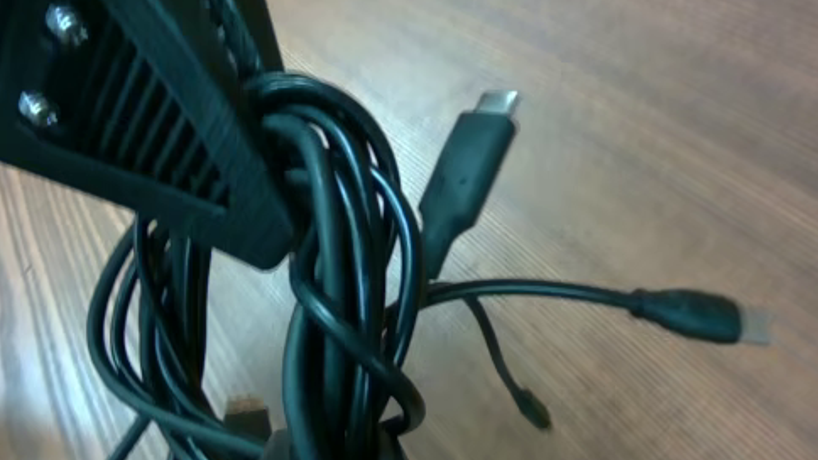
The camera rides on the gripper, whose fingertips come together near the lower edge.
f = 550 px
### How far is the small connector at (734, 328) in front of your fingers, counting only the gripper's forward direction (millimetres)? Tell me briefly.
138 mm or so.

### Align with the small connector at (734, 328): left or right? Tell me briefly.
Right, I think.

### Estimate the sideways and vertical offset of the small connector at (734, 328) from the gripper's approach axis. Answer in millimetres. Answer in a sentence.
It's 177 mm to the right and 59 mm down.

